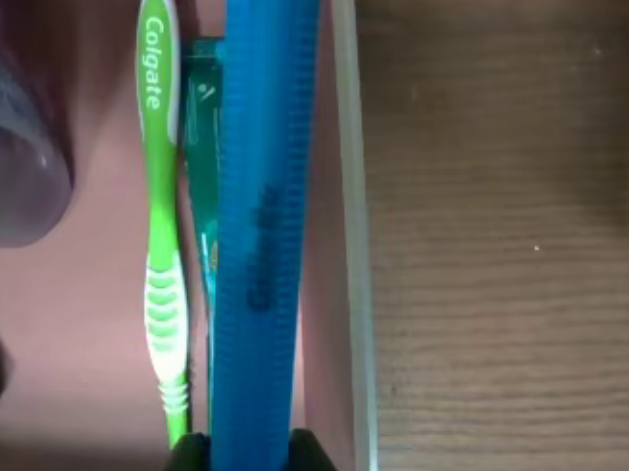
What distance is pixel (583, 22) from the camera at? 21.4 cm
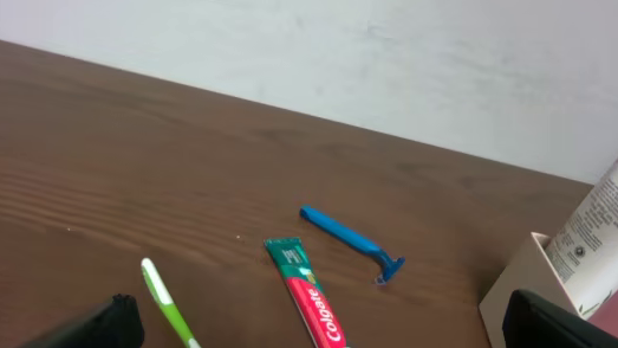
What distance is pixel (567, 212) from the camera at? 55.1 cm
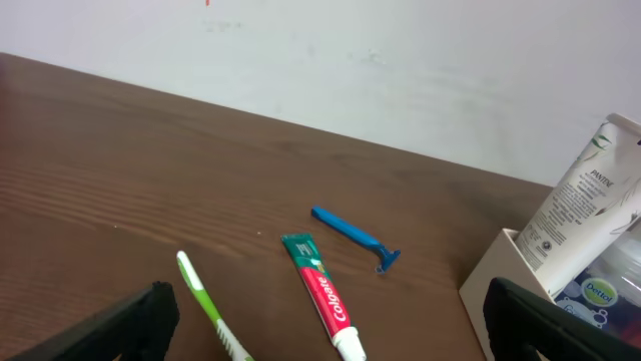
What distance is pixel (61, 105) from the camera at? 46.4 cm
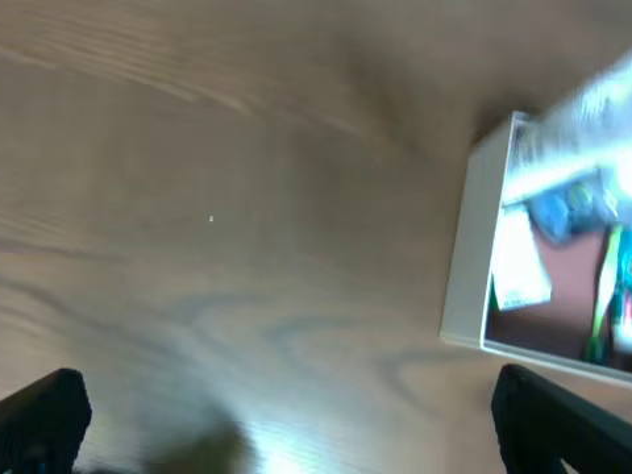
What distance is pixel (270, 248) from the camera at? 42.7 cm
